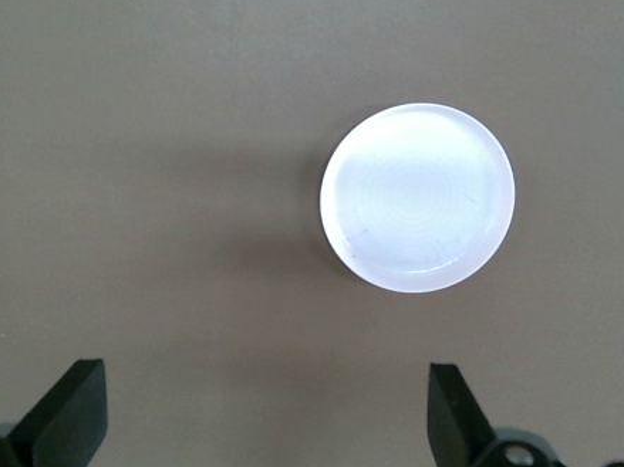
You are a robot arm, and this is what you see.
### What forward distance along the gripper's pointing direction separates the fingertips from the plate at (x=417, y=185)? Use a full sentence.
Looking down the gripper's axis, the fingertips are behind the plate by 0.374 m.

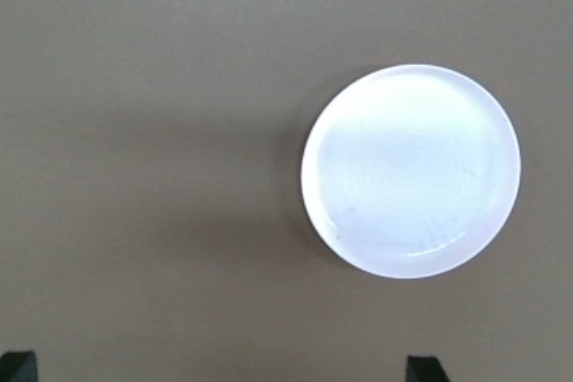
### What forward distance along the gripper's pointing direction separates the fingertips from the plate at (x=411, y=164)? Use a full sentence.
Looking down the gripper's axis, the fingertips are behind the plate by 0.379 m.

